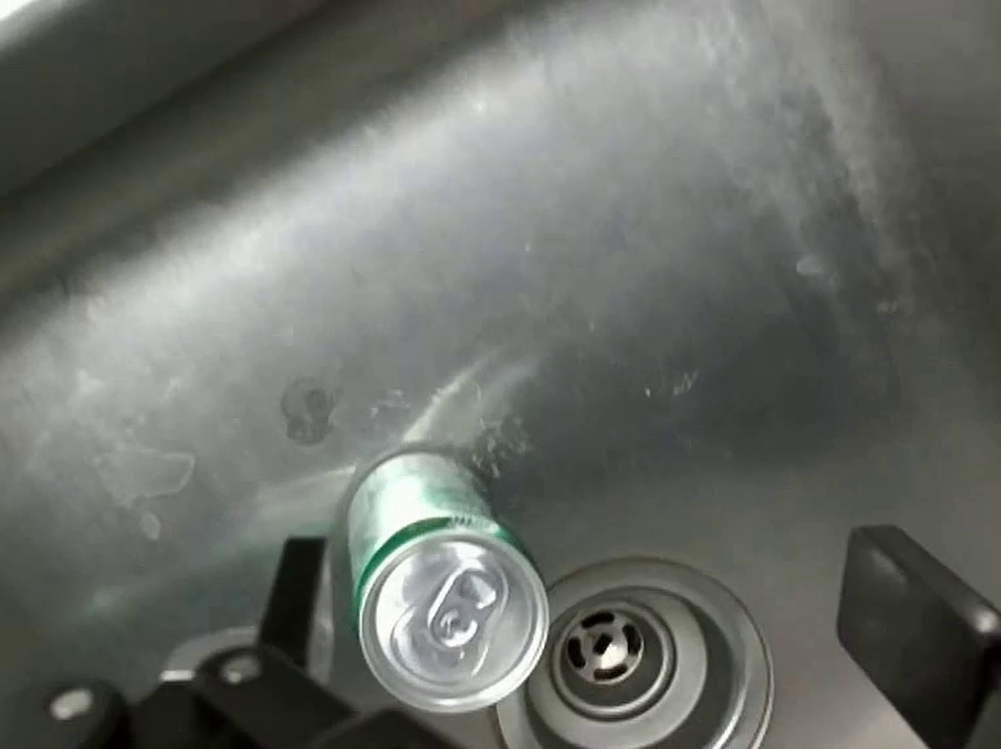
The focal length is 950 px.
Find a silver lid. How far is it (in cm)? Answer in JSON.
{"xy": [453, 618], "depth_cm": 23.8}
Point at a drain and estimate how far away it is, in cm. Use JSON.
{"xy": [644, 701], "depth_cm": 39.8}
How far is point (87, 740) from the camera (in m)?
0.100
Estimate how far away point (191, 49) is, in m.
0.290
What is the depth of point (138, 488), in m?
0.358
